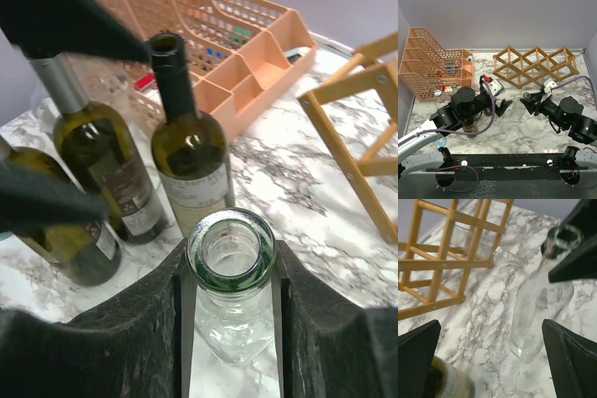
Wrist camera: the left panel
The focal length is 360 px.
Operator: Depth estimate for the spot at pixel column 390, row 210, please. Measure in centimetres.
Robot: 47.4 cm.
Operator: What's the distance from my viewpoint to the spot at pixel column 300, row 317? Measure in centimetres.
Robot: 7.1 cm.
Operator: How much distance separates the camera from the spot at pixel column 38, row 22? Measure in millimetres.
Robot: 194 mm.
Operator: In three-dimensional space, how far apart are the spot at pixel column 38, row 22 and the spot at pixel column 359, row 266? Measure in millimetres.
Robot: 416 mm.
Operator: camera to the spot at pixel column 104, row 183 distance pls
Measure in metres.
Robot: 0.390 m.
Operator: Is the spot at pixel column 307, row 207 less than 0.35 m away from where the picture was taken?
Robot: No.
